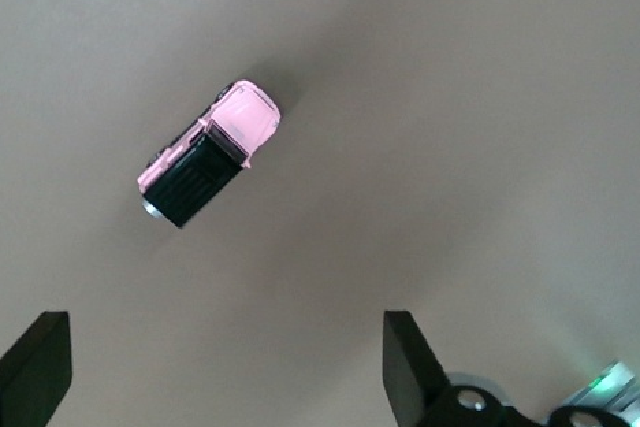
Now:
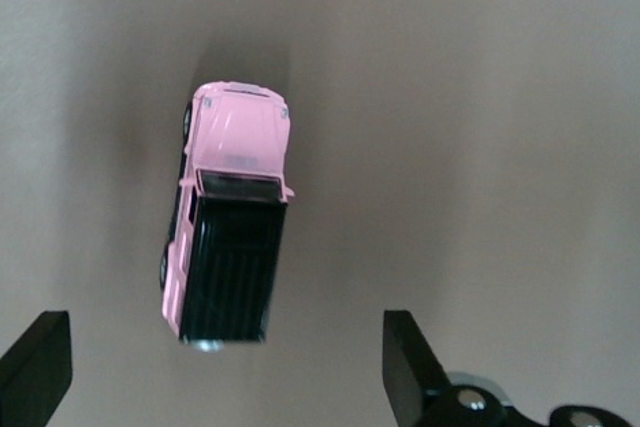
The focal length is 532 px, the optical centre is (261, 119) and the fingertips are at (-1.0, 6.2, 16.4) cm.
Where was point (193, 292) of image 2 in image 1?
[165, 178]
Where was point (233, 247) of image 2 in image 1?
[201, 169]
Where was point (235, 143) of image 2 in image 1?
[239, 121]
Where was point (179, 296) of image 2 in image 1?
[156, 175]
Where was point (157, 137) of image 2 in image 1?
[202, 89]
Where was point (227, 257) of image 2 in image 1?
[194, 173]
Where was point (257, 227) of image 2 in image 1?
[220, 169]
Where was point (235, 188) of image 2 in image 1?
[224, 142]
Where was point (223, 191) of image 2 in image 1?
[217, 139]
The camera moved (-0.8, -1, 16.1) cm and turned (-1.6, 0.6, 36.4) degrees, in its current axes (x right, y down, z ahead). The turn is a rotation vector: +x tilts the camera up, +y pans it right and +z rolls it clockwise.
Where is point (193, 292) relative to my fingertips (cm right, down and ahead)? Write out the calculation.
Same point in image 1: (165, 178)
Lens distortion: small
Corrected for the turn = (165, 178) rotated by (1.6, -0.6, -36.4) degrees = (209, 211)
Disparity in y = 211 − 292 = -81 px
Pixels from centre = 211 − 119 = 92 px
Depth = (focal length × move down − pixels from centre × move ahead) ÷ disparity = (532 × (-1) − 92 × 16.1) ÷ (-81) = (-532 − 1481.2) ÷ (-81) = -2013.2 ÷ (-81) = 24.9 cm
Right of the camera = (x − centre x) × depth ÷ focal length = (193 − 261) × 24.9 ÷ 532 = -3.2 cm
Down from the camera = (y − centre y) × depth ÷ focal length = (292 − 119) × 24.9 ÷ 532 = 8.1 cm
From the fingertips = (right, down, depth) − fingertips = (-3.2, 8.1, 24.9) − (-1.0, 6.2, 16.4) = (-2.2, 1.9, 8.5) cm
Between the fingers? no
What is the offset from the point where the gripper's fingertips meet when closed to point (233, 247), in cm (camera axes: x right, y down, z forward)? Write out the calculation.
Same point in image 1: (201, 169)
Lens distortion: small
Corrected for the turn = (201, 169) rotated by (1.6, -0.6, -36.4) degrees = (233, 183)
Disparity in y = 183 − 247 = -64 px
Pixels from centre = 183 − 119 = 64 px
Depth = (focal length × move down − pixels from centre × move ahead) ÷ disparity = (532 × (-1) − 64 × 16.1) ÷ (-64) = (-532 − 1030.4) ÷ (-64) = -1562.4 ÷ (-64) = 24.4 cm
Right of the camera = (x − centre x) × depth ÷ focal length = (233 − 261) × 24.4 ÷ 532 = -1.3 cm
Down from the camera = (y − centre y) × depth ÷ focal length = (247 − 119) × 24.4 ÷ 532 = 5.9 cm
From the fingertips = (right, down, depth) − fingertips = (-1.3, 5.9, 24.4) − (-1.0, 6.2, 16.4) = (-0.3, -0.3, 8.0) cm
Between the fingers? no
